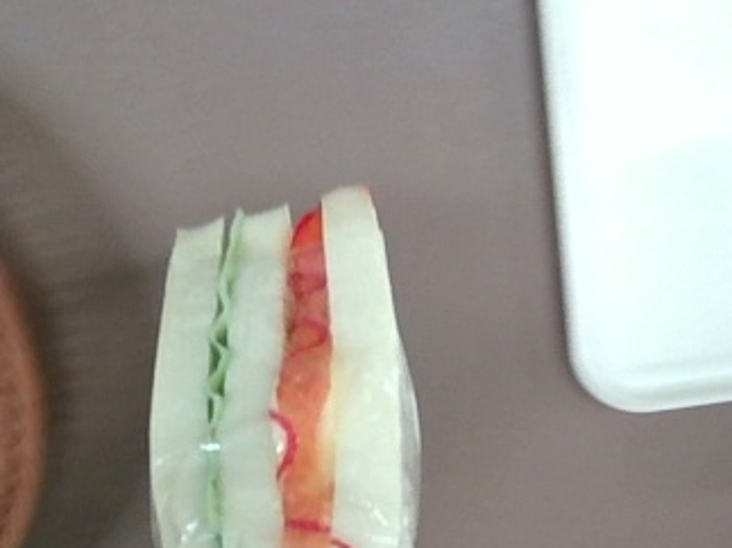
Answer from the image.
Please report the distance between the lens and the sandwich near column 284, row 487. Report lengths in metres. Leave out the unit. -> 0.16
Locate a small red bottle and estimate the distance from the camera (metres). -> Not in view
